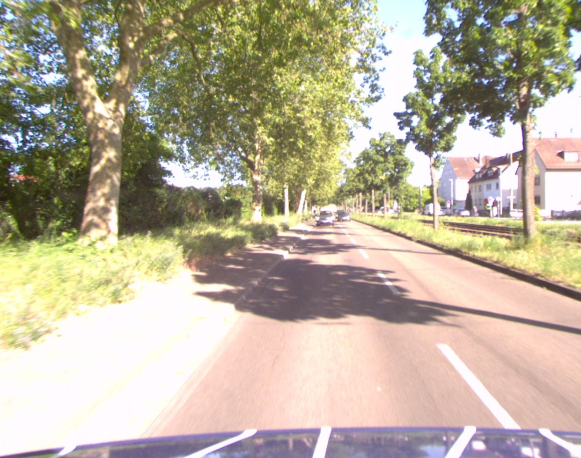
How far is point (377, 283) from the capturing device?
32.6 ft

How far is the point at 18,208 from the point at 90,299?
11.7m

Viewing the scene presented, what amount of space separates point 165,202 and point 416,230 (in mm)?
15644

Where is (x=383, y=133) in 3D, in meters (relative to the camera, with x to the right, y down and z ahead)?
(9.30, -9.33, 40.77)

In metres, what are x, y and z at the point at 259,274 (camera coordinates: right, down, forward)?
(-0.71, 1.15, 10.98)

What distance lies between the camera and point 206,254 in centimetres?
1240

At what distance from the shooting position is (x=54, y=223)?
1689 cm

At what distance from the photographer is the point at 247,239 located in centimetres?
1730

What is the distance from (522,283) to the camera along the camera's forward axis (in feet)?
28.1

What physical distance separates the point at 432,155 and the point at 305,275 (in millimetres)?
12815

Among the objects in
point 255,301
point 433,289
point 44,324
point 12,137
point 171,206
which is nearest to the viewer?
point 44,324

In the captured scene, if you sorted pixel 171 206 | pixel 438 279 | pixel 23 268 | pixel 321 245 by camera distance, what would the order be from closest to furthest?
pixel 23 268, pixel 438 279, pixel 321 245, pixel 171 206

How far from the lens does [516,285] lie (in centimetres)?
865

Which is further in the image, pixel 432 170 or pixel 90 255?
pixel 432 170

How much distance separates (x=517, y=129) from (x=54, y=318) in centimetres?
1199

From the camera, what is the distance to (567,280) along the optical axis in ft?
24.6

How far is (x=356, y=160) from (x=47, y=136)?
5828cm

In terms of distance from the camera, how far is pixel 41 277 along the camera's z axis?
259 inches

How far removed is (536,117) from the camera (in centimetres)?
1105

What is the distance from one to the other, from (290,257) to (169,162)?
10111mm

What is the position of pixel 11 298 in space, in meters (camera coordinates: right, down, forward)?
(-3.58, 0.90, 5.93)

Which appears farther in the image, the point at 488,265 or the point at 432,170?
the point at 432,170

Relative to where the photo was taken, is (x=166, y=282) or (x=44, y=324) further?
(x=166, y=282)
